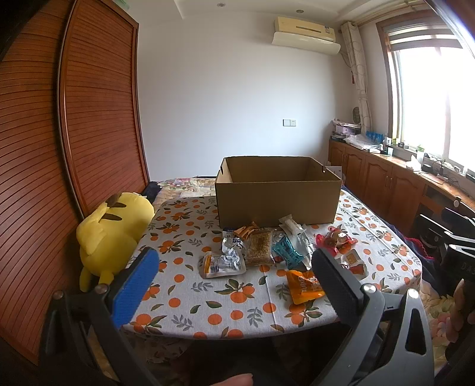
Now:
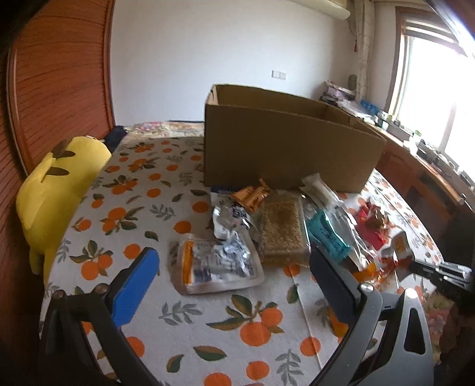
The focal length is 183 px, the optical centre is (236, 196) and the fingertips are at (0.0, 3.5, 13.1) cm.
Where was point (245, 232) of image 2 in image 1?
[238, 250]
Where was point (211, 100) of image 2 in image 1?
[220, 175]
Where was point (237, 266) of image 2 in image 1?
[232, 265]
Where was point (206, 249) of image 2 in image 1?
[217, 257]
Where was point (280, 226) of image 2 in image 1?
[258, 245]
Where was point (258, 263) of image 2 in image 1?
[243, 263]
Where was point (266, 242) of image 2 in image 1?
[248, 253]
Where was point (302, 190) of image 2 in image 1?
[279, 226]
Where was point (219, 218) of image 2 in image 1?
[225, 243]
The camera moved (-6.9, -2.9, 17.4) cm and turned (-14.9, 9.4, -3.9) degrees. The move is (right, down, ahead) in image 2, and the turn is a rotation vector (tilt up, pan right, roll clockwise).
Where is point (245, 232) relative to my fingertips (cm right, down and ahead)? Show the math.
In image 1: (238, 250)
Lens distortion: small
With the camera's turn undone = (238, 250) rotated by (14.9, -9.4, 3.9) degrees = (206, 200)
Disparity in x = 206 - 245 = -39 px
Pixels from centre = 206 - 236 = -30 px
Depth = (focal length × move right - pixels from centre × move ahead) / disparity = (183 × (-6.9) - (-30) × 17.4) / (-39) = (-1262.7 - (-522)) / (-39) = -740.7 / (-39) = 19.0 cm
Right of the camera = (x - centre x) × depth / focal length = (245 - 236) × 19.0 / 183 = 0.9 cm
Down from the camera = (y - centre y) × depth / focal length = (232 - 196) × 19.0 / 183 = 3.7 cm
From the fingertips = (right, down, depth) - fingertips = (0.9, 3.7, 19.0) - (0.0, 3.5, 13.1) = (0.9, 0.2, 5.9) cm
Between the fingers? no
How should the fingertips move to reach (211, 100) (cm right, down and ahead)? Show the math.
In image 1: (220, 175)
Lens distortion: too large to triangulate
Estimated depth ≈ 23.8 cm
Right of the camera ≈ -3.6 cm
Down from the camera ≈ -13.9 cm
From the fingertips = (right, down, depth) - fingertips = (-3.6, -13.9, 23.8) - (0.0, 3.5, 13.1) = (-3.6, -17.4, 10.7) cm
Between the fingers? no
